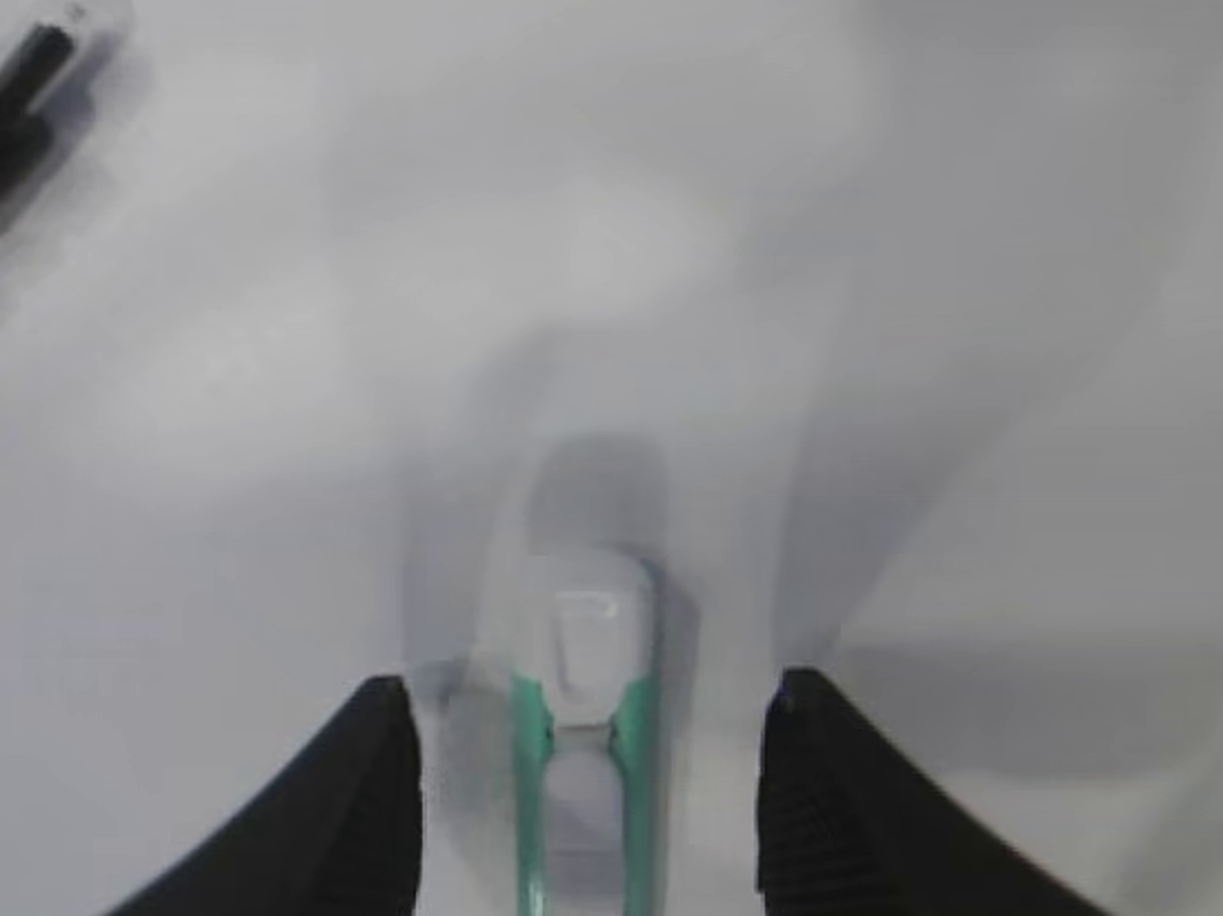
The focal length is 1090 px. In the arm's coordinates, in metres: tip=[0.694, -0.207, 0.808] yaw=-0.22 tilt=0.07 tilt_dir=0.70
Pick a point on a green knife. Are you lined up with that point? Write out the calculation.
Green knife: pixel (590, 785)
Spot straight below the gripper: (585, 704)
Error right in the picture ≈ 0.001 m
Error up in the picture ≈ -0.007 m
Picture right, in the arm's axes = (cos(yaw), sin(yaw)) = (cos(-0.22), sin(-0.22)) = (0.976, -0.218)
Picture up, in the arm's axes = (-sin(yaw), cos(yaw)) = (0.218, 0.976)
Move = error right × picture right + error up × picture up = 0.001 × (0.976, -0.218) + (-0.007) × (0.218, 0.976) = (-0.001, -0.007) m
Target = tip + move = (0.694, -0.207) + (-0.001, -0.007) = (0.693, -0.214) m
Distance to move = √((-0.001)² + (-0.007)²) = 0.007 m
Lined up (within 0.02 m)? 0.007 < 0.02, so yes
